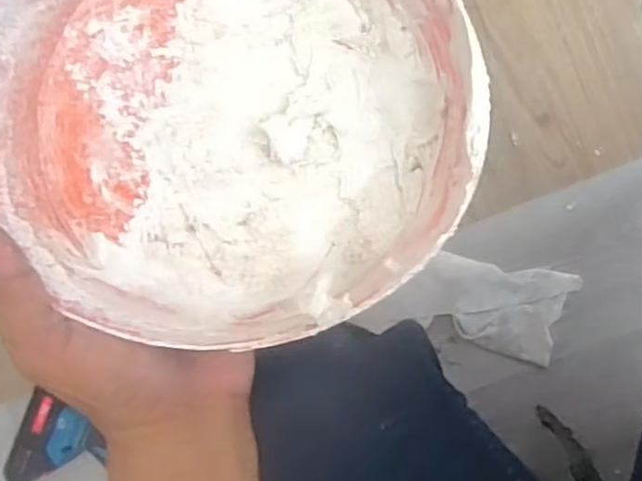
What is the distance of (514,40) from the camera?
657mm

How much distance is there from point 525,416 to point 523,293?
4.49 inches

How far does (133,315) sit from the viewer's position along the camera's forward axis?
32.3 cm

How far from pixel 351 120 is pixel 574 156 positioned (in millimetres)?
376

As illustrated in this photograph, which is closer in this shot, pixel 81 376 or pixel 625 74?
pixel 81 376

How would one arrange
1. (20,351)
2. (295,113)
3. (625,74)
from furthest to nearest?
(625,74) → (295,113) → (20,351)

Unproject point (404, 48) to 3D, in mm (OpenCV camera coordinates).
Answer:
(40, -91, 328)

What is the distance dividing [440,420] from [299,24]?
0.730 ft

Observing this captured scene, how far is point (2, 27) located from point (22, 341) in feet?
0.428

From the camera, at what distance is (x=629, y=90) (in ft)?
2.066

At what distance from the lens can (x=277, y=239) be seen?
13.35 inches

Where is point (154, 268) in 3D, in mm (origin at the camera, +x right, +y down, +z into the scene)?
(-78, 13, 342)

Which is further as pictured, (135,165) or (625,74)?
(625,74)

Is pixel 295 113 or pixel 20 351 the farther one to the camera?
pixel 295 113

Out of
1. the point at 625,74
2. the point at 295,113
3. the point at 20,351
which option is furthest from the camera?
the point at 625,74

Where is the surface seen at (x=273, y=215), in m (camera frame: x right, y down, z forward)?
(-0.022, -0.012, 0.339)

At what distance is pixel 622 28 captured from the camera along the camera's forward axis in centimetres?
63.0

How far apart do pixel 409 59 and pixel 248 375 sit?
168mm

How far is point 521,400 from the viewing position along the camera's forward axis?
2.116ft

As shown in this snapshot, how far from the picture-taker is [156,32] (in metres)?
0.342

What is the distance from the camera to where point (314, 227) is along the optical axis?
341 millimetres

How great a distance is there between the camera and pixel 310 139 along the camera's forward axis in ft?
1.110

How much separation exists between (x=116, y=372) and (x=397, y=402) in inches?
5.97
